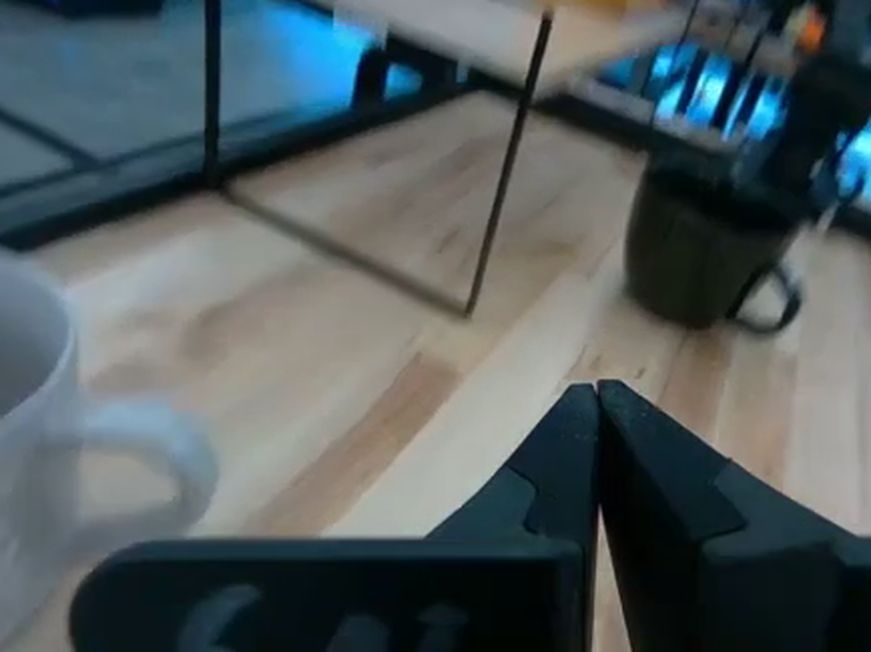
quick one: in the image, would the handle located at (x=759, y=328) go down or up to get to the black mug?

Up.

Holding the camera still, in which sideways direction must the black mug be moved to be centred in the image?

Left.

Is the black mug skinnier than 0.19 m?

Yes.

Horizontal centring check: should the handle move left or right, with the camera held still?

Left.

